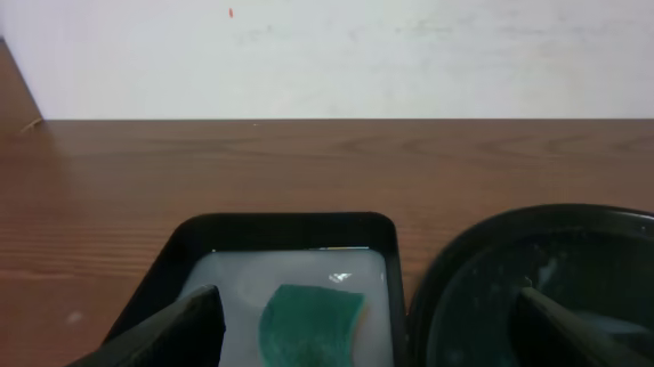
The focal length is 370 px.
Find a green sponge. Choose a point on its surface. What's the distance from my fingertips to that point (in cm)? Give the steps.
Where the fingertips would meet: pixel (364, 305), depth ~ 9.5 cm
Green sponge: pixel (311, 315), depth ~ 24.9 cm
Forward = object depth - fingertip depth = 24.9 - 9.5 = 15.4 cm
Right of the fingertips ~ -3.7 cm
Down from the fingertips ~ 6.1 cm
Straight-line distance = sqrt(forward**2 + right**2 + down**2) = sqrt(15.4**2 + (-3.7)**2 + 6.1**2) = 17.0 cm
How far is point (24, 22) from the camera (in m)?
0.54
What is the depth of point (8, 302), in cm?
29.7
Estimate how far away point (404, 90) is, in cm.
57.7
